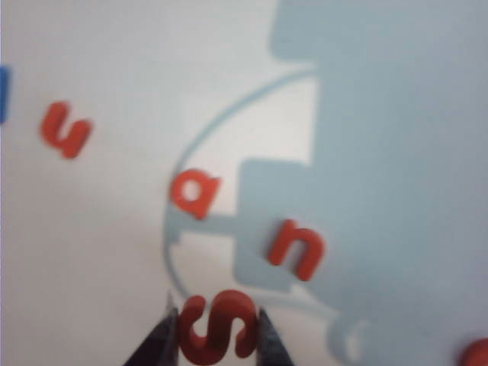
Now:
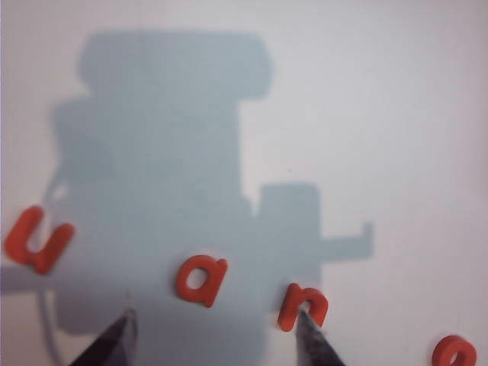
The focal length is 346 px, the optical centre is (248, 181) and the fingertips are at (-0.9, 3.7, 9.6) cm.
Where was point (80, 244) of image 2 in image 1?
[96, 140]
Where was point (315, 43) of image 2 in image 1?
out of view
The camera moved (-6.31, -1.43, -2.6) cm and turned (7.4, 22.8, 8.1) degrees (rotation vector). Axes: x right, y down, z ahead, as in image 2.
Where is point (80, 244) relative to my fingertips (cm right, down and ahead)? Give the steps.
In image 1: (96, 140)
Lens distortion: small
With the camera's turn undone = (96, 140) rotated by (-7.4, -22.8, -8.1) degrees = (-118, 220)
Parallax in x = -118 - 80 = -198 px
Pixels from centre = -118 - 248 = -366 px
Depth = (focal length × move right - pixels from centre × move ahead) / parallax = (346 × (-6.31) - (-366) × (-2.6)) / (-198) = (-2183.26 - 951.6) / (-198) = -3134.86 / (-198) = 15.8 cm
Right of the camera = (x - centre x) × depth / focal length = (80 - 248) × 15.8 / 346 = -7.7 cm
Down from the camera = (y - centre y) × depth / focal length = (244 - 181) × 15.8 / 346 = 2.9 cm
From the fingertips = (right, down, depth) - fingertips = (-7.7, 2.9, 15.8) - (-0.9, 3.7, 9.6) = (-6.8, -0.8, 6.2) cm
Is that point where the fingertips would close? no
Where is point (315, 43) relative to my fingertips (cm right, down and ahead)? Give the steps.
In image 1: out of view, so can't triangulate
Depth by eye ≈ 17.3 cm
Right of the camera = (x - centre x) × depth / focal length = (315 - 248) × 17.3 / 346 = 3.4 cm
Down from the camera = (y - centre y) × depth / focal length = (43 - 181) × 17.3 / 346 = -6.9 cm
From the fingertips = (right, down, depth) - fingertips = (3.4, -6.9, 17.3) - (-0.9, 3.7, 9.6) = (4.3, -10.6, 7.7) cm
Is that point where the fingertips would close? no
